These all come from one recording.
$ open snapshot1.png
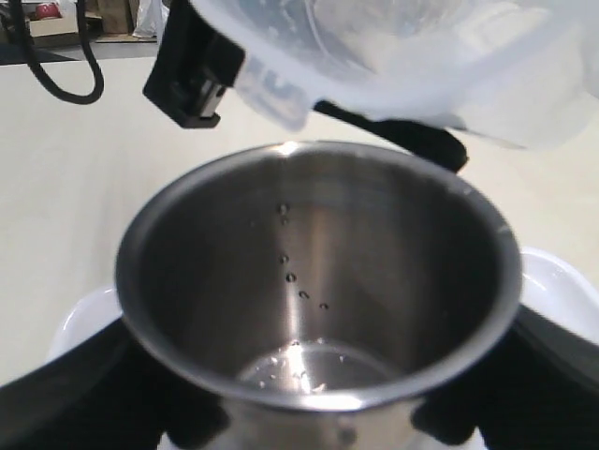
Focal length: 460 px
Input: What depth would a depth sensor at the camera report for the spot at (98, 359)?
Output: Around 8 centimetres.
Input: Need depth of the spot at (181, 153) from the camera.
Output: Maybe 38 centimetres.
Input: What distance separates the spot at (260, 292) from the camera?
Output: That's 13 centimetres.
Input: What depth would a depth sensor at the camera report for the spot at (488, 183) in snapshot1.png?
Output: The depth is 35 centimetres.
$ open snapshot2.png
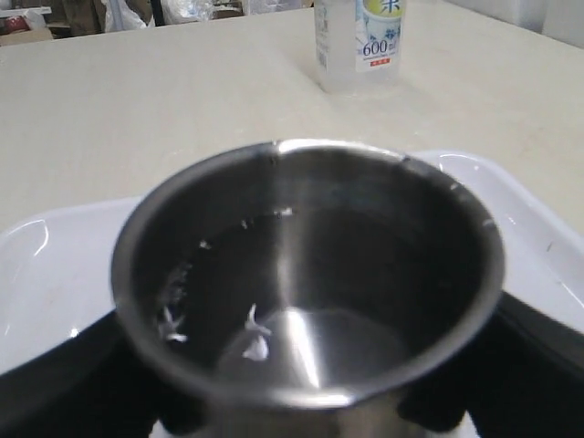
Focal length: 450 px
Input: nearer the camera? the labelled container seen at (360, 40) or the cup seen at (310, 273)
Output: The cup sits closer.
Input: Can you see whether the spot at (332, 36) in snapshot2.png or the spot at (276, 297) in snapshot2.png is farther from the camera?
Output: Looks like the spot at (332, 36) in snapshot2.png.
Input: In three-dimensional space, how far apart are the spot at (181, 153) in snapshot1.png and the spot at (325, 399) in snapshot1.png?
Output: Looks like 34 centimetres.
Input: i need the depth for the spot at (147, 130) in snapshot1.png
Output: 42 centimetres, roughly.
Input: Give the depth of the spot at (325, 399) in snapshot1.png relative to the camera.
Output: It's 6 centimetres away.
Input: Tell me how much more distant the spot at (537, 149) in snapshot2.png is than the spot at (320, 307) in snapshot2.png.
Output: The gap is 15 centimetres.
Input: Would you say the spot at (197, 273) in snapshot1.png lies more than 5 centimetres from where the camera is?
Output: yes
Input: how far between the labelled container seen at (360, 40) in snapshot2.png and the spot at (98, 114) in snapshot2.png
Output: Close to 22 centimetres.
